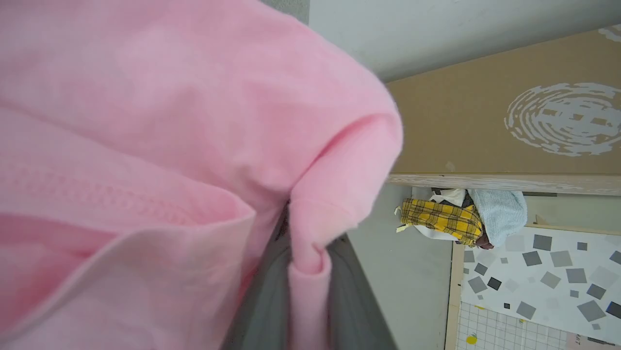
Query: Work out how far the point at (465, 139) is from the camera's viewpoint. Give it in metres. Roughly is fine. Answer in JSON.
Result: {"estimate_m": 0.36}
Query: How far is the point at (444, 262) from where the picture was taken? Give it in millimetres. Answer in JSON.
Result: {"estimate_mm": 1233}
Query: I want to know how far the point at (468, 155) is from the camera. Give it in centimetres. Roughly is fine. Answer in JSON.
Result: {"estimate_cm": 36}
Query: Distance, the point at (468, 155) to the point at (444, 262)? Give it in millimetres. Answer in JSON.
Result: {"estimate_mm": 1109}
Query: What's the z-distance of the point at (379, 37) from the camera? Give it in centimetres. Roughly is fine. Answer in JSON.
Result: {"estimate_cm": 50}
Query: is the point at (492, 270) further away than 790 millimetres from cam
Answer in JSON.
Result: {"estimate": true}
